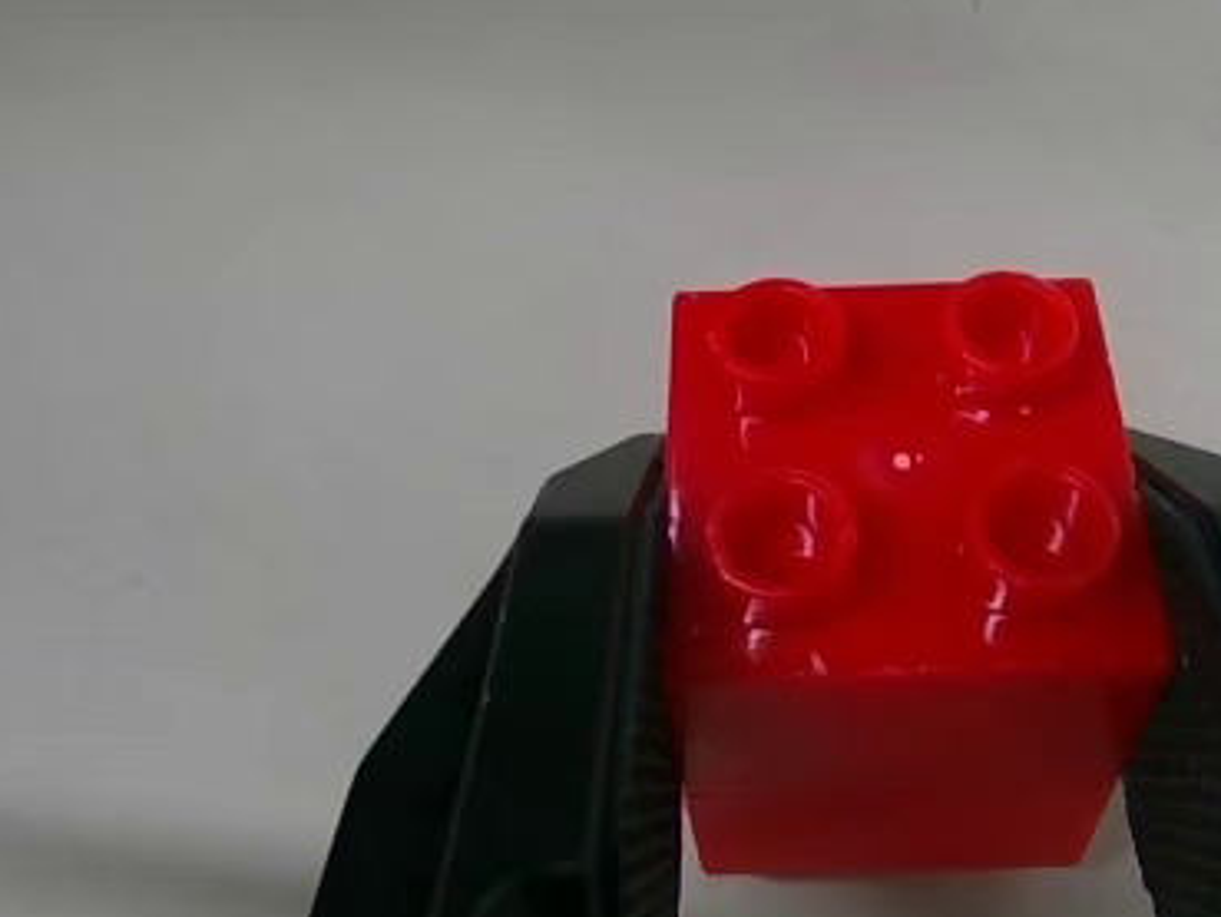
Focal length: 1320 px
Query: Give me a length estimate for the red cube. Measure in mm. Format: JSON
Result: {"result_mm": 43}
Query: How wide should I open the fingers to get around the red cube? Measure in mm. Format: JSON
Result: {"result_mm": 28}
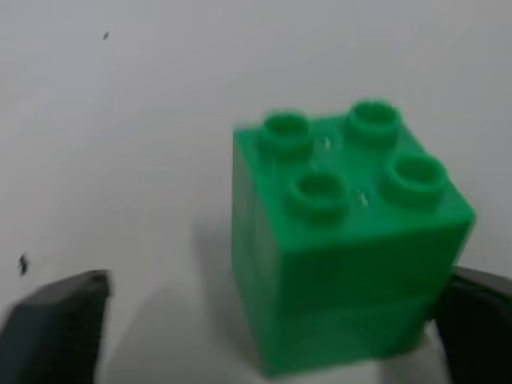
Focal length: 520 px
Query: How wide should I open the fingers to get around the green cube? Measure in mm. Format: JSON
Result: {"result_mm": 45}
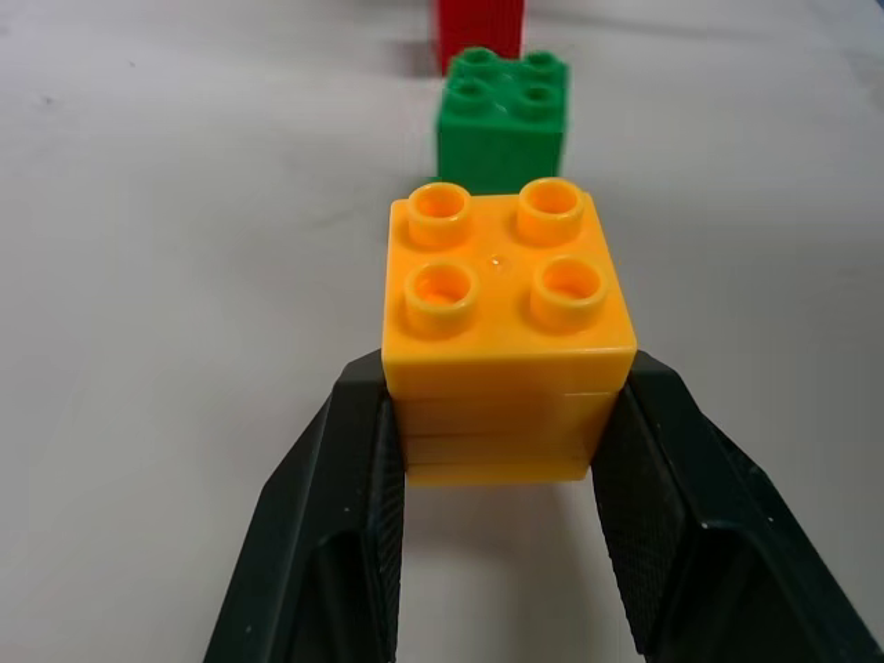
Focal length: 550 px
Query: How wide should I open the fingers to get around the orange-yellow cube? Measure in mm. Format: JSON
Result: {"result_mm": 33}
